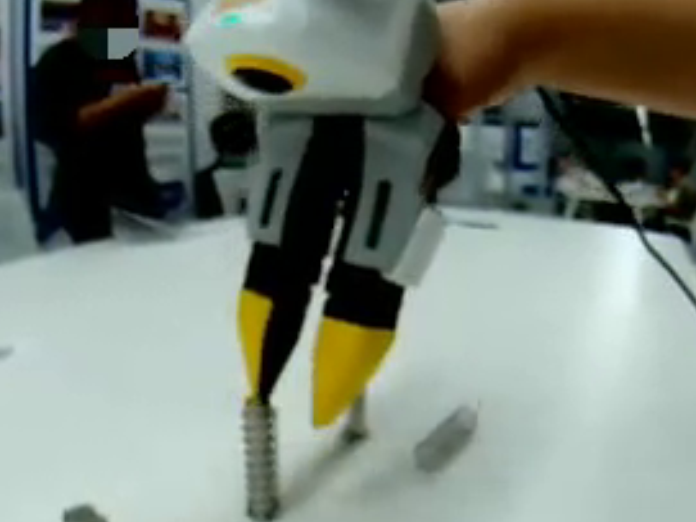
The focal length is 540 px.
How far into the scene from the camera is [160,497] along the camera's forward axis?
23.2 centimetres

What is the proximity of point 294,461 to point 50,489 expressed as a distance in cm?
13.1

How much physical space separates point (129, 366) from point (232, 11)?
320 mm

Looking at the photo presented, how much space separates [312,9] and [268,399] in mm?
158

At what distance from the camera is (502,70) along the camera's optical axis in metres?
0.218

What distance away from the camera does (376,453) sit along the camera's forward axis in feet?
0.918

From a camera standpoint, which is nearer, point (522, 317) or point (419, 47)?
point (419, 47)

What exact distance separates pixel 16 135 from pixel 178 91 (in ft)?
3.113

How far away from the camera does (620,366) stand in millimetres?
415

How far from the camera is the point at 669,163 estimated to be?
4.615 metres

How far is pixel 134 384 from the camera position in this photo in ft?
1.202

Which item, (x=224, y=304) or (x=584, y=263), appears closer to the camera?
(x=224, y=304)

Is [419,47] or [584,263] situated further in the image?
[584,263]

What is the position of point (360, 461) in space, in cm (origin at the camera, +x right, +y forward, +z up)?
(0.8, 27.2, -10.4)

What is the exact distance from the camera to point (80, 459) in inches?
10.32

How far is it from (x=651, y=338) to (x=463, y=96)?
403mm

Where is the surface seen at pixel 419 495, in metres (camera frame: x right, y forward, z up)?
(0.037, 0.243, -0.110)

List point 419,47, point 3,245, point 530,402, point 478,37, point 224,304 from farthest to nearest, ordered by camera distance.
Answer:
point 3,245 > point 224,304 > point 530,402 > point 478,37 > point 419,47

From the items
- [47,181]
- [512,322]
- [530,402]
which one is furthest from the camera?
[47,181]

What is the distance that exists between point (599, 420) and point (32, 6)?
8.121 ft

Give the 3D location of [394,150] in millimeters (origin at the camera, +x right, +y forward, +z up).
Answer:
(18, 200, 41)

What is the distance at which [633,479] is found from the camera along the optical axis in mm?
249

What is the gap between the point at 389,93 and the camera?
0.604 ft
